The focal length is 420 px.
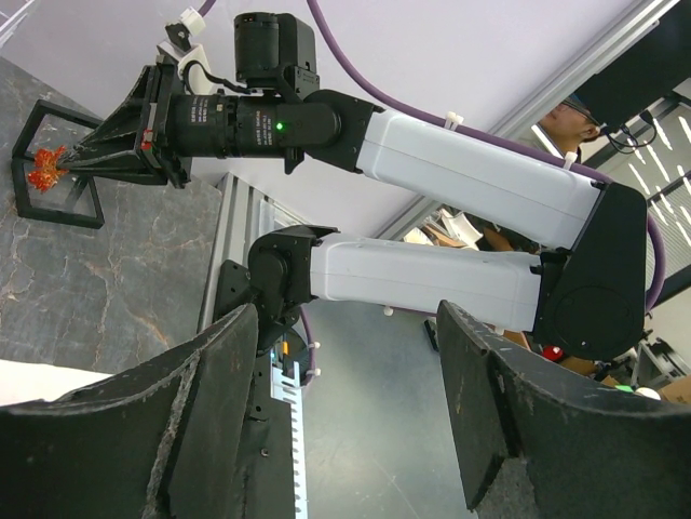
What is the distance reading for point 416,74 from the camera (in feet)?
2.03

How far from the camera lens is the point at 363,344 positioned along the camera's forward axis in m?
0.65

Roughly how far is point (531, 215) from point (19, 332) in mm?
389

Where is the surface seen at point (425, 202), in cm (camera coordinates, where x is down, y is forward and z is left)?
(-10.2, 74.0, -13.0)

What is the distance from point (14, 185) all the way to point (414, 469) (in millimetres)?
537

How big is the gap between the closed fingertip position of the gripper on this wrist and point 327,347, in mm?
442

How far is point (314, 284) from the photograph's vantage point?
38.4 centimetres

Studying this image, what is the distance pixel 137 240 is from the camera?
45.1 cm

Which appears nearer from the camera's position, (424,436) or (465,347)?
(465,347)

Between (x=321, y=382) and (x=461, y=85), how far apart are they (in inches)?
18.73

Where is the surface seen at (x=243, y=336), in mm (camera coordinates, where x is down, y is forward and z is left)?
(23, 127, 33)

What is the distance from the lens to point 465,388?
113 millimetres

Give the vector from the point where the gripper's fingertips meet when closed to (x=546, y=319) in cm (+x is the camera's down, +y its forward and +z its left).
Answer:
(2.4, 15.8, -14.4)

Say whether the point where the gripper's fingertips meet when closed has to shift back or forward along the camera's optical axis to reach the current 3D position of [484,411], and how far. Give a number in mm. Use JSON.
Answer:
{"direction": "back", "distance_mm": 51}

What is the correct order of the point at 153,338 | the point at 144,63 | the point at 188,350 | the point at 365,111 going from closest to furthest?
the point at 188,350, the point at 365,111, the point at 153,338, the point at 144,63

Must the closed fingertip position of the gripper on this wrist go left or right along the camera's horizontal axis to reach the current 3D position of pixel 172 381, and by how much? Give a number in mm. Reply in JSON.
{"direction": "left", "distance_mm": 33}

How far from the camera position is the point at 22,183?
385mm

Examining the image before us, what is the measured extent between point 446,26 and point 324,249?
406 millimetres

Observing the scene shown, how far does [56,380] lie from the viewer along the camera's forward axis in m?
0.30

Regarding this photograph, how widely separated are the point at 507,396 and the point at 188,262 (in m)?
0.46

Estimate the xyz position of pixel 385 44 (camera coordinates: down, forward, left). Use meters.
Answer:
(-0.302, 0.587, -0.048)

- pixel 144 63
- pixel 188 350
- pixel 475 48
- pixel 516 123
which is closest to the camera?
pixel 188 350

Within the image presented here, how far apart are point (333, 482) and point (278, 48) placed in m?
0.42

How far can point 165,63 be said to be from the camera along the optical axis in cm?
37.2

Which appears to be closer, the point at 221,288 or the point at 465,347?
the point at 465,347

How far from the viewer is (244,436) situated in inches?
15.20

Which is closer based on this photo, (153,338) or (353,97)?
(353,97)
